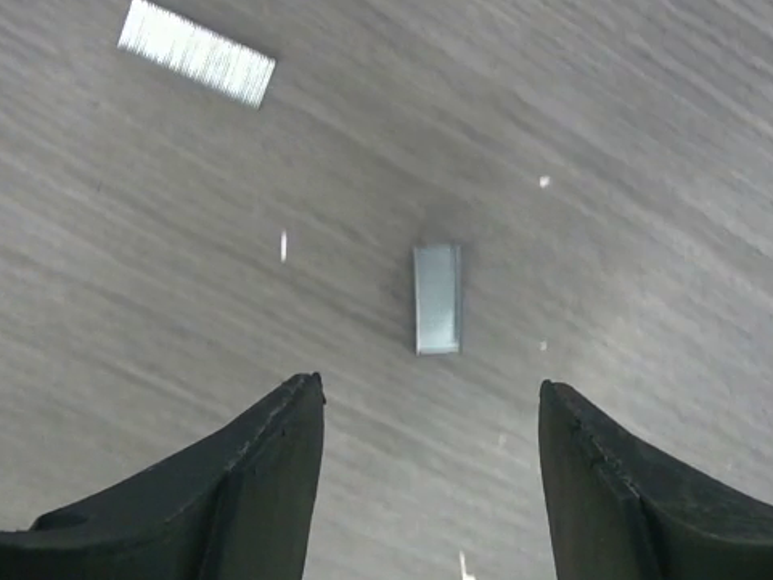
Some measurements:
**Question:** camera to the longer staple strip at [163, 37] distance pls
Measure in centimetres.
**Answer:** 16.1 centimetres

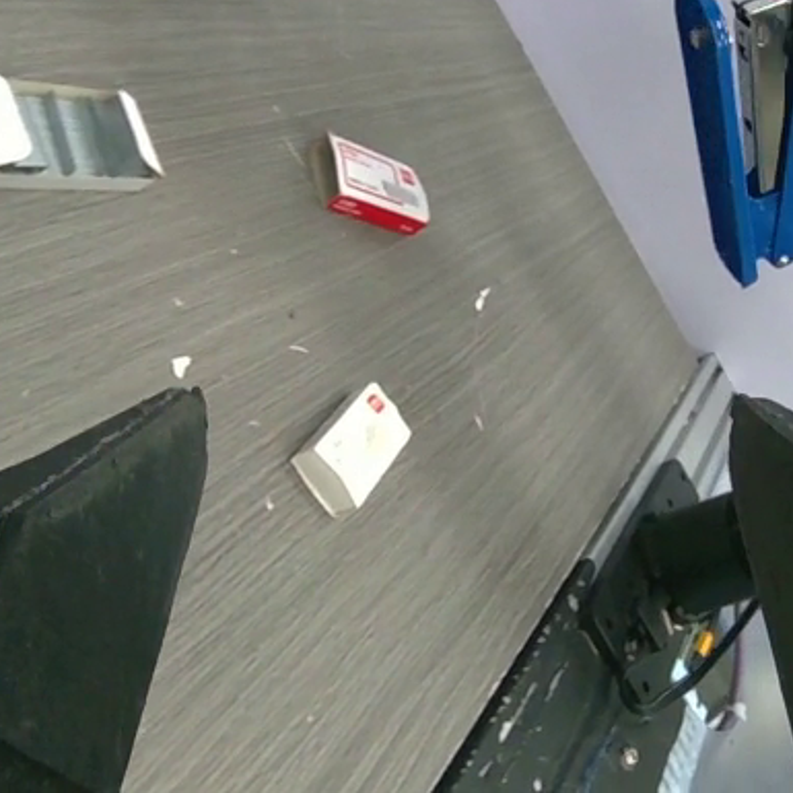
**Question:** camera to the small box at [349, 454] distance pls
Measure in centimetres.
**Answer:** 36.3 centimetres

